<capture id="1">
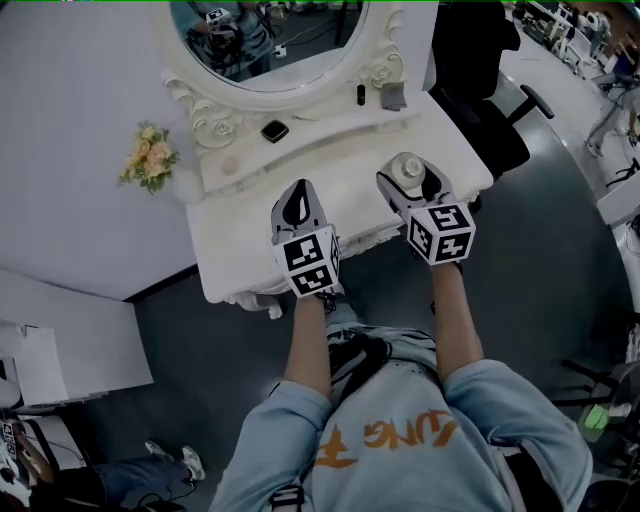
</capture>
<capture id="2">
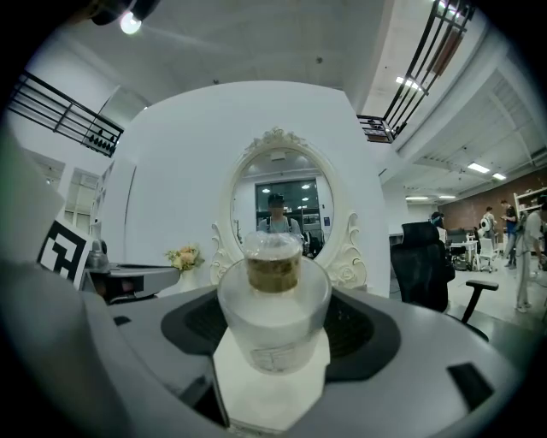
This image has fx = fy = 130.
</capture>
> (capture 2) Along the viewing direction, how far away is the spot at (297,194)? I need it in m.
0.557 metres, roughly.
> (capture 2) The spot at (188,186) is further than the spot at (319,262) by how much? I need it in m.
The spot at (188,186) is 0.133 metres farther back.
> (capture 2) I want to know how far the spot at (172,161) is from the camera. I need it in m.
Its depth is about 0.630 metres.
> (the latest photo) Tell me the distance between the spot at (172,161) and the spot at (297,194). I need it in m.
The distance is about 0.782 metres.
